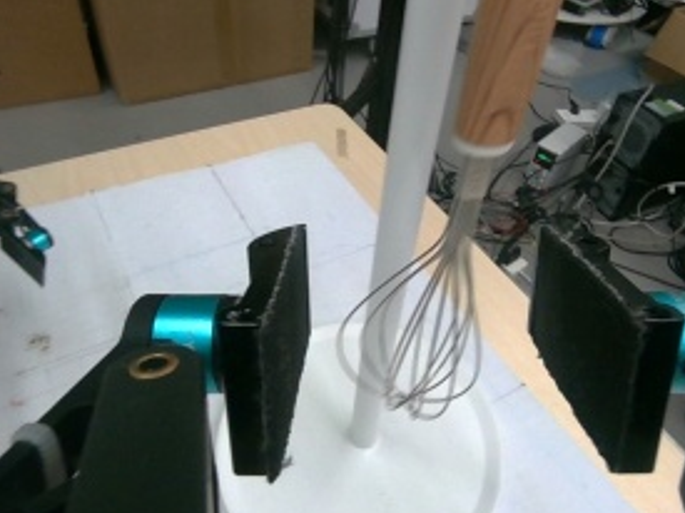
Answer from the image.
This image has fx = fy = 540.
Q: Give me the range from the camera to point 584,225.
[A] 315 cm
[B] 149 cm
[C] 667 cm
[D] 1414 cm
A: B
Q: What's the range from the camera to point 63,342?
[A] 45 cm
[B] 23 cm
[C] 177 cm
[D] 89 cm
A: A
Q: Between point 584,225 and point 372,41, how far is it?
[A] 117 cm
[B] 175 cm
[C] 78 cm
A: A
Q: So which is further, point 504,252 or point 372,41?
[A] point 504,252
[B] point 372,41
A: B
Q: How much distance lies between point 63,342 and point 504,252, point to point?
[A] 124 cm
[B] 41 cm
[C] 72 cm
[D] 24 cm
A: A
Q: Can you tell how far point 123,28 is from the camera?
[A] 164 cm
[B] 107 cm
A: A
